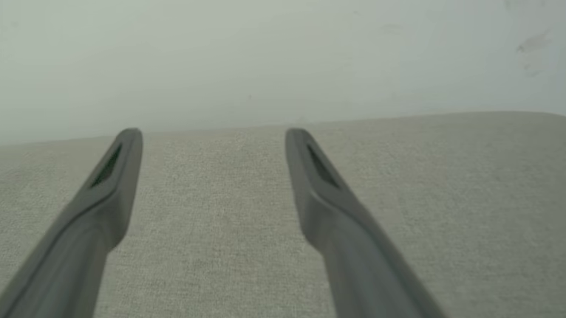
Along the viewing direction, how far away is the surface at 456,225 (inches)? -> 13.0
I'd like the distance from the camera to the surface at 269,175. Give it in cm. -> 39.0
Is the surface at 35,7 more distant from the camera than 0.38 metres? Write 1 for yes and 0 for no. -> 1
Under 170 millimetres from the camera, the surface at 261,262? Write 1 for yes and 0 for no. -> 0
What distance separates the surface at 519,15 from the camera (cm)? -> 58.7
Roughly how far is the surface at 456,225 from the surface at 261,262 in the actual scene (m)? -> 0.162
